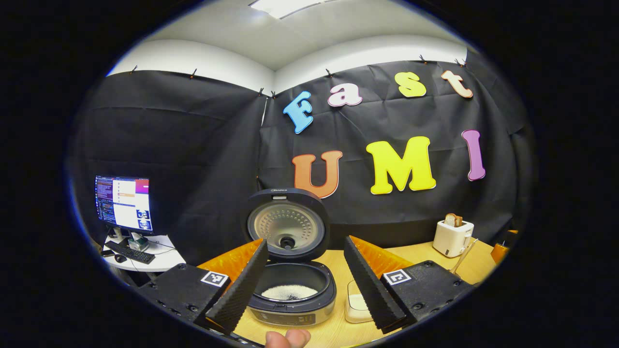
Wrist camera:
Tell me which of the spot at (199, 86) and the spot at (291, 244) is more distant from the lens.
spot at (199, 86)
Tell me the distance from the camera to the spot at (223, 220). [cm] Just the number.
80.9
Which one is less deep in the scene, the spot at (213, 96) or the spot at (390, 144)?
spot at (390, 144)
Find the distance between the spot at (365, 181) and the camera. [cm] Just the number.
72.1
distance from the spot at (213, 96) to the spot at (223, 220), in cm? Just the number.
93.8
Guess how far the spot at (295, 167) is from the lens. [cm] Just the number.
94.0
